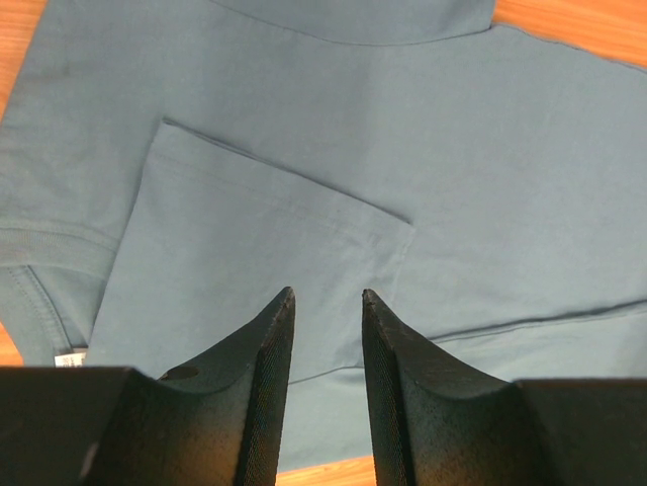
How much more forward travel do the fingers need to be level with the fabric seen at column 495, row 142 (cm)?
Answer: Around 17.2 centimeters
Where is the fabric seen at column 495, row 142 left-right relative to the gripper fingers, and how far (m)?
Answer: Right by 0.126 meters
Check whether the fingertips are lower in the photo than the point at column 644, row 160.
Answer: Yes
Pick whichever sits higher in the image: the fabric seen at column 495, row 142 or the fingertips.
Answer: The fabric seen at column 495, row 142
